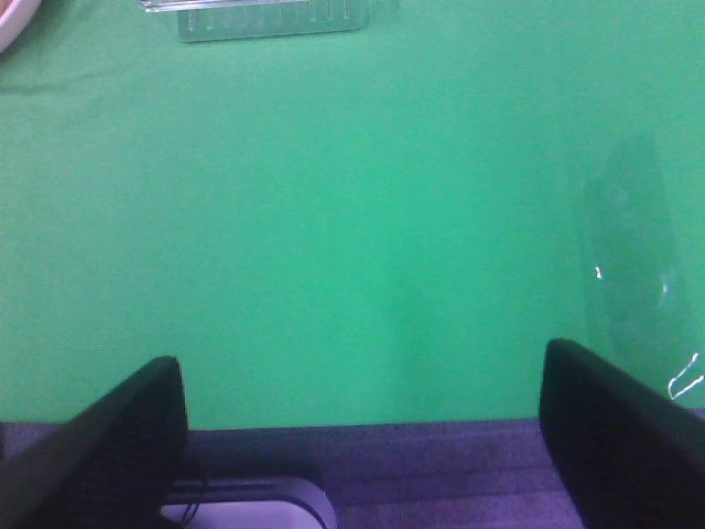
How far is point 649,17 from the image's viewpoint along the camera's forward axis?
0.348 metres

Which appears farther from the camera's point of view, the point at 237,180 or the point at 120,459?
the point at 237,180

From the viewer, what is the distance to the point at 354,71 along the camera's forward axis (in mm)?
350

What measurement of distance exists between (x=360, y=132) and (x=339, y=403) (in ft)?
0.535

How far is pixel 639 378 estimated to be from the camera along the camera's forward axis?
310 mm

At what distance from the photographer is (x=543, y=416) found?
12.0 centimetres

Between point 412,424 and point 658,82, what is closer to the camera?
point 412,424

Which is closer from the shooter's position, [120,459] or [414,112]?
[120,459]

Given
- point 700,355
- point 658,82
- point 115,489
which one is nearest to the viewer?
point 115,489

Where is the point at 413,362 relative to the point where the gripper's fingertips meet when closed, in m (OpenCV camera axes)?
(0.035, 0.036, 0.196)

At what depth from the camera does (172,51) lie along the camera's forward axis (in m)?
0.356

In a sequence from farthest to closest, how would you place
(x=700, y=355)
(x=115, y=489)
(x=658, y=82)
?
(x=658, y=82) > (x=700, y=355) > (x=115, y=489)

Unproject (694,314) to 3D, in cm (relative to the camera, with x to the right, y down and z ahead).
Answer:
(19.4, 4.0, 31.5)

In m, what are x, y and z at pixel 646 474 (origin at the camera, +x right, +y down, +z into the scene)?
(0.043, 0.034, 0.082)

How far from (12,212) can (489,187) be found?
0.957 feet

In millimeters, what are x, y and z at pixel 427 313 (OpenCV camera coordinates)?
(44, 40, 321)

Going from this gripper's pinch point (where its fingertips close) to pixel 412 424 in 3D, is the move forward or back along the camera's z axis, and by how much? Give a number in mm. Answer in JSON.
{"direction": "forward", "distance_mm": 193}

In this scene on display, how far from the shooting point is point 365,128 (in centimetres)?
34.3

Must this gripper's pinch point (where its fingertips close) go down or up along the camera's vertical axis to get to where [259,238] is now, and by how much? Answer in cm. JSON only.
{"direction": "up", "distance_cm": 3.5}

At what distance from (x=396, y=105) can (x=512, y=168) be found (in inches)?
3.21

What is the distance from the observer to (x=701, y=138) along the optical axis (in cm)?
33.4

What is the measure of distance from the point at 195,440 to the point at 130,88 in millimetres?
220

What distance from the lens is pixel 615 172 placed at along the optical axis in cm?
33.2

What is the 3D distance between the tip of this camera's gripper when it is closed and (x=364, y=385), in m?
0.201

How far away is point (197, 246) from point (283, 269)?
0.178ft

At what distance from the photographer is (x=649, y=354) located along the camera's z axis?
31.2cm

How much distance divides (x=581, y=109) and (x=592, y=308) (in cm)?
12.1
